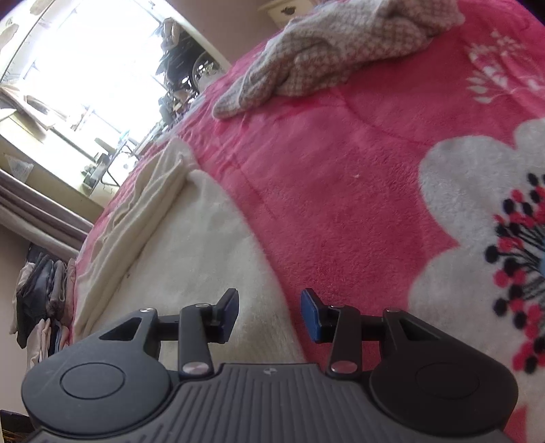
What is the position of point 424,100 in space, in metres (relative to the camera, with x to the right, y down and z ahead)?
(0.146, -0.128, 0.184)

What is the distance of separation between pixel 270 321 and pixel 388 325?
102 mm

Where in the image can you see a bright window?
(85, 85)

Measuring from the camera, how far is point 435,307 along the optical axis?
118 millimetres

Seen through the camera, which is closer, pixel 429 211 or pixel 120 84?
pixel 429 211

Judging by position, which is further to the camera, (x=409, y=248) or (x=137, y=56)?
(x=137, y=56)

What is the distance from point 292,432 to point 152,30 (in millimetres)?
3410

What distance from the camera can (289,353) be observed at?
0.484 feet

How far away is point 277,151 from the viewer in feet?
0.91

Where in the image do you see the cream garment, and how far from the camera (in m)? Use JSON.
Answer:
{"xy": [204, 252], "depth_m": 0.251}

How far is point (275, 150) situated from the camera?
28.0 cm

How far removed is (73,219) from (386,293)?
197.1 cm

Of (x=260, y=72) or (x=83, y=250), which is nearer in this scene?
(x=260, y=72)

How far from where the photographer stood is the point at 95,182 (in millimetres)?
1745

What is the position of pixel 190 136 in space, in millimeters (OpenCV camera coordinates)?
(-174, -214, 508)

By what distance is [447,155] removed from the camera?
0.15 metres

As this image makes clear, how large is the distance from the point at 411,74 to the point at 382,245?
20.5 centimetres

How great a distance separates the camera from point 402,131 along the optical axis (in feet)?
0.61

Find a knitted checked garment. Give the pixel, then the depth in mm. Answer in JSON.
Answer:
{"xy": [327, 58], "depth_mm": 245}

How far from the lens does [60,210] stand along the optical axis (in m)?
1.34
